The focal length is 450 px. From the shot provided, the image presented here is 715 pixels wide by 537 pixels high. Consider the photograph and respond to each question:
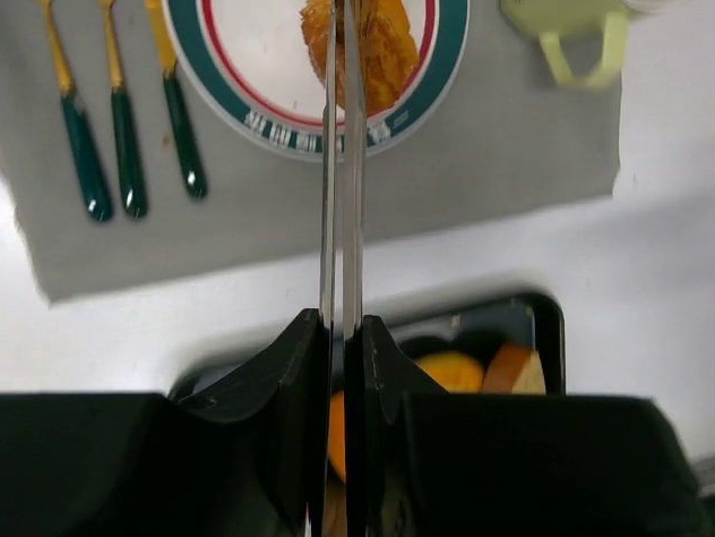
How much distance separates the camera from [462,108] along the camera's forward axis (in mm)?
341

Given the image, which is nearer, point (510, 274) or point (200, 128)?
point (200, 128)

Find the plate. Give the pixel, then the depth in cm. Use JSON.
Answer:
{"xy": [223, 81], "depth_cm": 28.9}

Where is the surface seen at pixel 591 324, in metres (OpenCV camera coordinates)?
(0.227, 0.055, 0.429)

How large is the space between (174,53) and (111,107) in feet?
0.177

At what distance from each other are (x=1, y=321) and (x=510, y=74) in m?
0.417

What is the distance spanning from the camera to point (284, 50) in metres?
0.302

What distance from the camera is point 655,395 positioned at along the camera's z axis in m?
0.472

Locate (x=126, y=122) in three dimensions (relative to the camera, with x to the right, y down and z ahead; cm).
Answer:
(-15.2, -9.5, 29.0)

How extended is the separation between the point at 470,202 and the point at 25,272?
331 mm

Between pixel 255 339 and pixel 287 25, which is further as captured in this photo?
pixel 255 339

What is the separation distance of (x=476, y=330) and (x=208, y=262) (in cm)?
23.7

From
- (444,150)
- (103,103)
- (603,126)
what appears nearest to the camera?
(103,103)

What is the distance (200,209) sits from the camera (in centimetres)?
31.6

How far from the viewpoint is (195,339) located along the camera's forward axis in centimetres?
34.6

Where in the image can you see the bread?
(387, 47)

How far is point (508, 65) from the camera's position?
34.2 centimetres

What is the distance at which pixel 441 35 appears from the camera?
1.026ft

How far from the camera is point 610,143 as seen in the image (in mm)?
375
